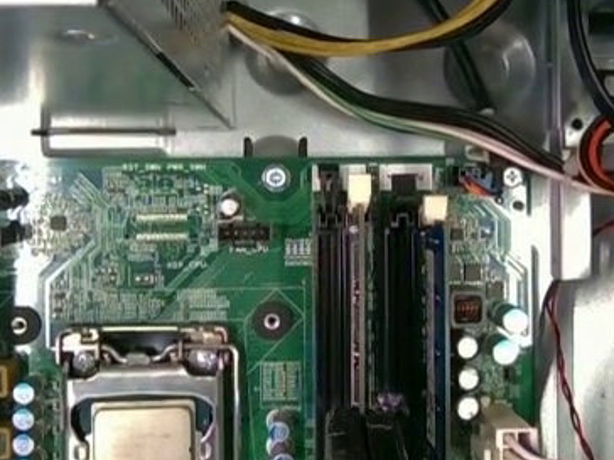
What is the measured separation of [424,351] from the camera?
7.63 inches

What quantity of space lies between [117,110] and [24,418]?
99 millimetres

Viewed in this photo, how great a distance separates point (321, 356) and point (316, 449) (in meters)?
0.03

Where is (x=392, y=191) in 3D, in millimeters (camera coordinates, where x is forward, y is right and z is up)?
(201, 26, 12)

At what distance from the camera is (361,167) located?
20.2 centimetres

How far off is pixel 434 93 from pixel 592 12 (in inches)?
2.23

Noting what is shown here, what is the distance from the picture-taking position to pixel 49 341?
0.671 ft

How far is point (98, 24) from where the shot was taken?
2.69 inches

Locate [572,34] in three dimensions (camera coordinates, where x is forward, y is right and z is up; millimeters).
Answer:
(148, 61, 45)

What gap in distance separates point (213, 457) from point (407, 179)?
10.0 centimetres

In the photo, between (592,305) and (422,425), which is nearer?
(422,425)

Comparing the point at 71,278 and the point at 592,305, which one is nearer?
the point at 71,278

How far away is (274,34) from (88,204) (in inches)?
2.99

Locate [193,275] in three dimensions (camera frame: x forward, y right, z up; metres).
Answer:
(0.205, -0.034, -0.013)

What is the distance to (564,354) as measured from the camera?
0.736 ft

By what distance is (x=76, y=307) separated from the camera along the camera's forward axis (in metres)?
0.20

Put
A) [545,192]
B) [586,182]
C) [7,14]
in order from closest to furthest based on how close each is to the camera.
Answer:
1. [7,14]
2. [586,182]
3. [545,192]

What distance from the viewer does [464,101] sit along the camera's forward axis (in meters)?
0.21

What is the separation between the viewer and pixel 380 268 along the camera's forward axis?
0.20 meters

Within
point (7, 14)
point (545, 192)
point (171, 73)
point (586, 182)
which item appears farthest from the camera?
point (545, 192)

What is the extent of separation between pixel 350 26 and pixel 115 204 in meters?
0.09

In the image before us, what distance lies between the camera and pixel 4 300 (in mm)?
203

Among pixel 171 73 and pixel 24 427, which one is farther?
pixel 24 427
